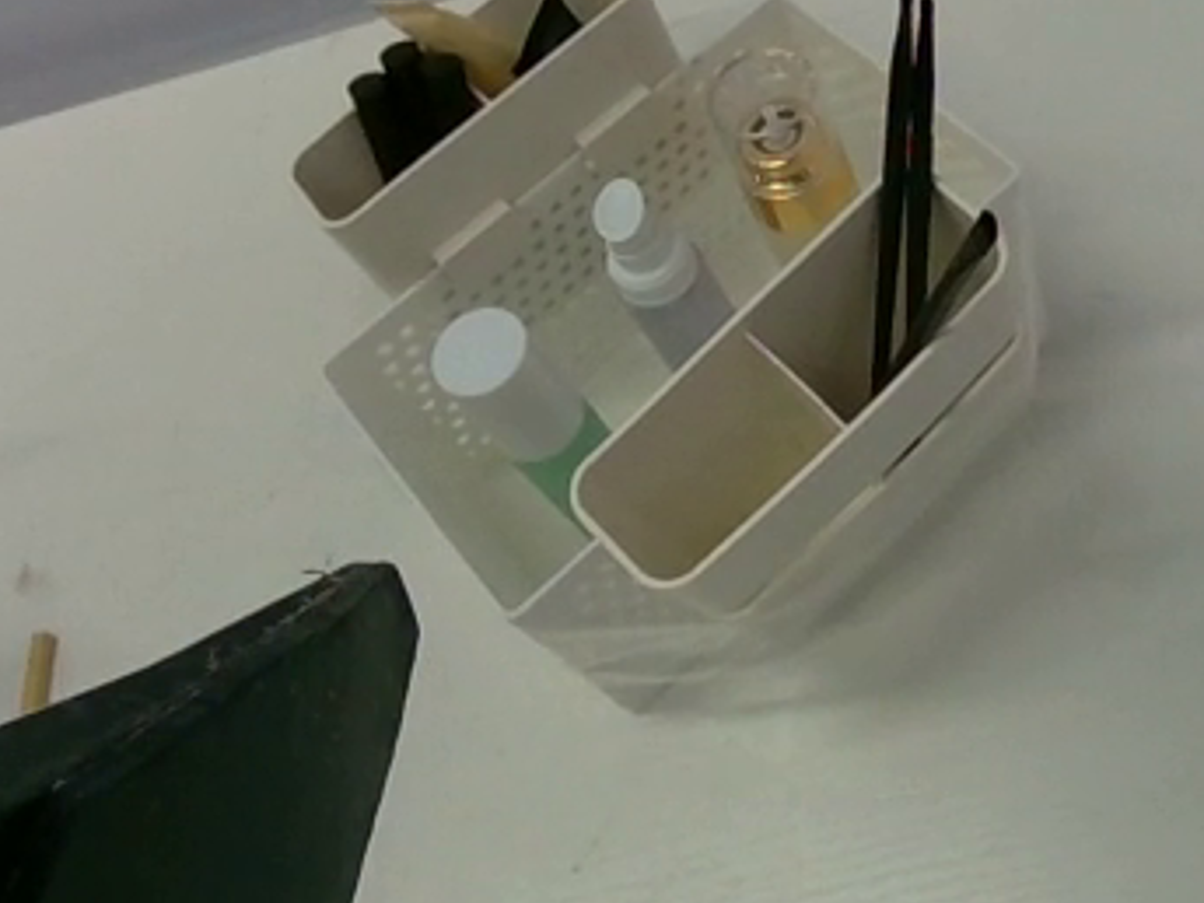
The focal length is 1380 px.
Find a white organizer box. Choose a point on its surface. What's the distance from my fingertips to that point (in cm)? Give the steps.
Where the fingertips would meet: pixel (811, 594), depth ≈ 14.9 cm
White organizer box: pixel (701, 589), depth ≈ 34.7 cm
Ahead = object depth - fingertip depth = 34.7 - 14.9 = 19.8 cm
Right of the fingertips ≈ -2.7 cm
Down from the fingertips ≈ 2.7 cm
Total distance = √(ahead² + right² + down²) = √(19.8² + (-2.7)² + 2.7²) = 20.2 cm
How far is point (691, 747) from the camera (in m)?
0.454
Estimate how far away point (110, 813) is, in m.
0.088
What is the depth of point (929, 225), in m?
0.362
